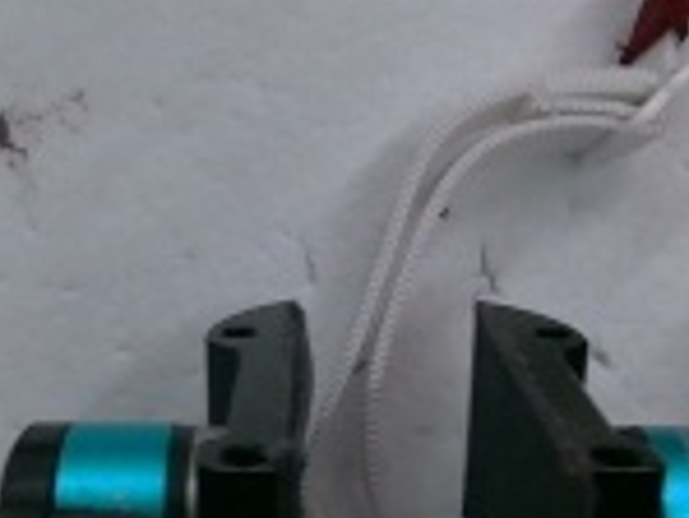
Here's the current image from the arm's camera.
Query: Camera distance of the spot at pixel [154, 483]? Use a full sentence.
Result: The image puts the spot at pixel [154, 483] at a depth of 0.077 m.
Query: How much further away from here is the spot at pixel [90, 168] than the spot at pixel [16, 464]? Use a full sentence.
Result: From the viewpoint, the spot at pixel [90, 168] is farther than the spot at pixel [16, 464] by approximately 0.040 m.
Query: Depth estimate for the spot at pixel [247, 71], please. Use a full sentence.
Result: The camera is separated from the spot at pixel [247, 71] by 0.123 m.
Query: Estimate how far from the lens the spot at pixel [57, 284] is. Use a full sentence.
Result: Along the camera's viewing axis, the spot at pixel [57, 284] is 0.116 m out.
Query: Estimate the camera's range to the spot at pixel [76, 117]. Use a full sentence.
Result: The spot at pixel [76, 117] has a depth from the camera of 0.120 m.
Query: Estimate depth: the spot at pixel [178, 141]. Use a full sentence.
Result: The image puts the spot at pixel [178, 141] at a depth of 0.121 m.
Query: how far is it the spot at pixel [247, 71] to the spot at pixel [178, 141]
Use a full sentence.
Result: The spot at pixel [178, 141] lies at a distance from the spot at pixel [247, 71] of about 0.012 m.
